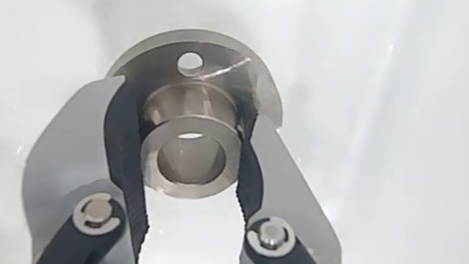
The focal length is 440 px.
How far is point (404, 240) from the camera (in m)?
0.229
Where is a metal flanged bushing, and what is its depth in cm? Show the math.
Pixel: (195, 81)
Edges: (177, 30), (226, 187)
Span in the image = sqrt((226 - 177)^2 + (187 - 30)^2) = 164 px
Real span ≈ 5.0 cm
Distance = focal length * real span / span in the image = 440 * 5.0 / 164 = 13.4 cm
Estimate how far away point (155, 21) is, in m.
0.149
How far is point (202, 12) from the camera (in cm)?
14.8
